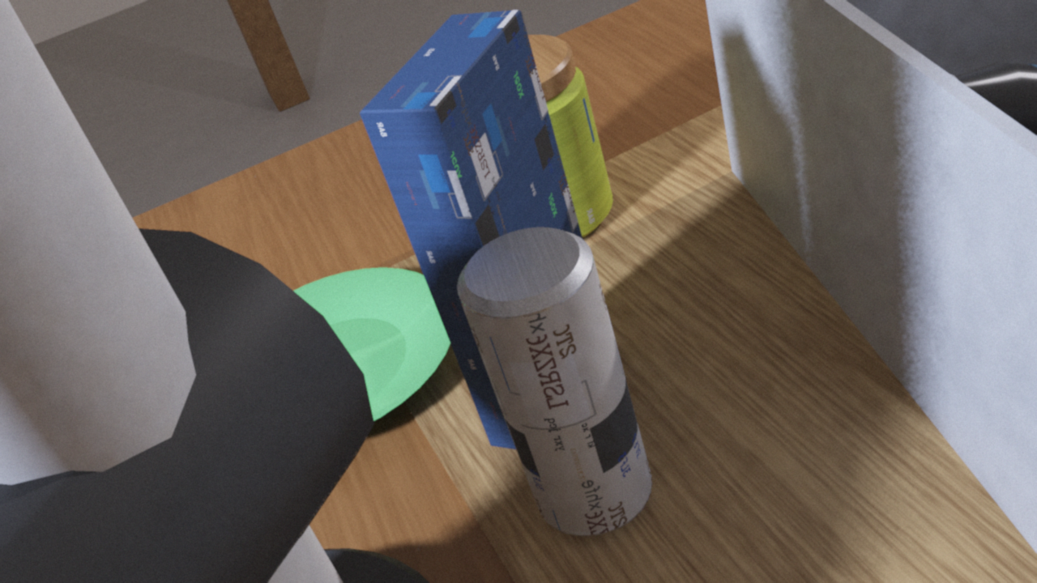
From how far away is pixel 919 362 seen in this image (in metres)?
0.438

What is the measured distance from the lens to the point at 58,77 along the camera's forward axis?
3958 millimetres

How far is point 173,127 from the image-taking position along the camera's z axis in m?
3.268

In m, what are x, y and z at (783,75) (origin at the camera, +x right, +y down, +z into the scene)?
(0.126, -0.103, 0.487)

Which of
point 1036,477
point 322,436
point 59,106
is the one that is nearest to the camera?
point 59,106

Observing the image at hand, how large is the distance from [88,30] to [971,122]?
4.598 meters

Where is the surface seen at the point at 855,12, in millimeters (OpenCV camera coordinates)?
(130, -108, 395)

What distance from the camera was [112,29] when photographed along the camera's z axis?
4.267 m

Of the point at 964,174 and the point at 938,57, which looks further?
the point at 938,57

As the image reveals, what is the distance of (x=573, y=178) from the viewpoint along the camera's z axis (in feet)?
1.952

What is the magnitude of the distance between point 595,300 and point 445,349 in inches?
7.10

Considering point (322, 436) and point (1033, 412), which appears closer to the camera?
point (322, 436)

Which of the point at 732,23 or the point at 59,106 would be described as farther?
the point at 732,23

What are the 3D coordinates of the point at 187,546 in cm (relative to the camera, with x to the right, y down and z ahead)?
(-8.6, 6.7, 26.7)

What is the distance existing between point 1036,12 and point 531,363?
0.430 meters

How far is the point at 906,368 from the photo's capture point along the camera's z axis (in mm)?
456

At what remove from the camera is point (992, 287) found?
0.350m

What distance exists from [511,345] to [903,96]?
0.551 ft

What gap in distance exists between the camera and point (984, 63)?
2.053 feet

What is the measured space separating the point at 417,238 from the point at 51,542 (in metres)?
0.211

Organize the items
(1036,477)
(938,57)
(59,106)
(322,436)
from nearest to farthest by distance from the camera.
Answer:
(59,106) < (322,436) < (1036,477) < (938,57)

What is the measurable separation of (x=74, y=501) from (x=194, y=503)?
1.19 inches

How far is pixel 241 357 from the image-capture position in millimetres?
293
